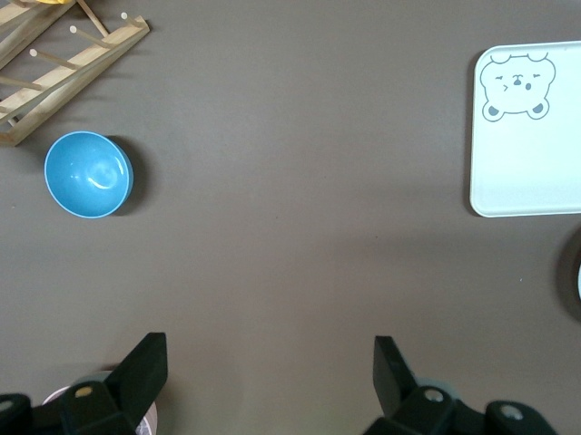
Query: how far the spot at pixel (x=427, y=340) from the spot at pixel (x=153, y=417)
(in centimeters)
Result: 50.0 centimeters
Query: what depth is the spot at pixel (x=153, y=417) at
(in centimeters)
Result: 60.7 centimeters
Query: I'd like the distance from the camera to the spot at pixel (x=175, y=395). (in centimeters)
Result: 66.1 centimeters
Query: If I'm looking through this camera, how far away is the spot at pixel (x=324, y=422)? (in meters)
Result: 0.664 meters
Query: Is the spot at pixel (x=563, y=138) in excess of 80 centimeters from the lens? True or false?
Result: false
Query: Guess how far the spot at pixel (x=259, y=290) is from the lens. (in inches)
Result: 24.5 inches
